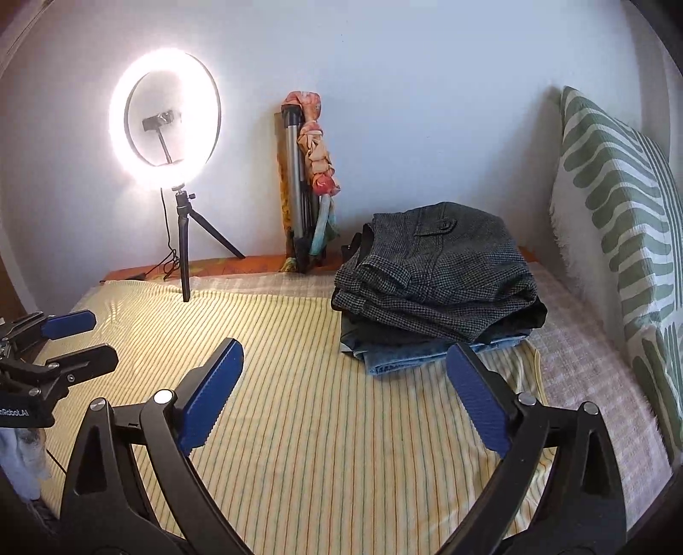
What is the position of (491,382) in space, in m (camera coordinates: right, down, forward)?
(0.049, 0.036, 0.073)

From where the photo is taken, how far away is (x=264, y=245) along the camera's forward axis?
1.780 ft

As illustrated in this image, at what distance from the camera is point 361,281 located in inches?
10.78

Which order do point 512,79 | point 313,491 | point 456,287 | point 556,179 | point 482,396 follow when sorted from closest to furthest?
point 482,396 → point 313,491 → point 456,287 → point 512,79 → point 556,179

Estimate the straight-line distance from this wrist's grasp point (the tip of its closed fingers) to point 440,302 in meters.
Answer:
0.155

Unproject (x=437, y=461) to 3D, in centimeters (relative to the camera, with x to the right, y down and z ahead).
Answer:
(8.9, 17.7, 19.1)

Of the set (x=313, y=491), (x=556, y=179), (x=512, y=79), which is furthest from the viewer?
(x=556, y=179)

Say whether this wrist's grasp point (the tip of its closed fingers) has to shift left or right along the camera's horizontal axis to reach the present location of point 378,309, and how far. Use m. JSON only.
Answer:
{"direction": "right", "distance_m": 0.035}

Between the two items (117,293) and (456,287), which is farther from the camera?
(117,293)

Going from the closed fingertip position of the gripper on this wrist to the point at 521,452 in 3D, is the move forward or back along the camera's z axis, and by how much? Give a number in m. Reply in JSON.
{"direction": "back", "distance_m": 0.087}

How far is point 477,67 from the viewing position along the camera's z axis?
321 mm

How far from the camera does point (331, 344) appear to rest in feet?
1.101

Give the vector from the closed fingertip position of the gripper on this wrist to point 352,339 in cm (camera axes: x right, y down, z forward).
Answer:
(0.9, 3.4, 15.0)

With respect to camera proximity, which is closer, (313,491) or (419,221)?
(313,491)

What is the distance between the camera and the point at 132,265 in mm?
577

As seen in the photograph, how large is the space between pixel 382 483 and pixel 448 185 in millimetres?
487

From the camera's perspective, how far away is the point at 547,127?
360 millimetres

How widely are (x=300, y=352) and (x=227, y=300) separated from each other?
184mm

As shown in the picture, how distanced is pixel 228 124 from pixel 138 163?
0.628 feet

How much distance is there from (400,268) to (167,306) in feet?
1.380

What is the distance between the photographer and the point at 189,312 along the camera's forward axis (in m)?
0.396

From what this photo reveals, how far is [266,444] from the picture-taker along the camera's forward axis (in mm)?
219

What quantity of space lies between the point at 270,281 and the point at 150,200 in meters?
0.370

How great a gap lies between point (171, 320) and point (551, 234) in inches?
33.02

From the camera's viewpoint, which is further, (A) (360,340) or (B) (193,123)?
(B) (193,123)

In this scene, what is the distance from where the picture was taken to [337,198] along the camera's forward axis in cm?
48.5

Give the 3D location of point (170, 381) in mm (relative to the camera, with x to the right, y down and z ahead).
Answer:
(-234, 145, 277)
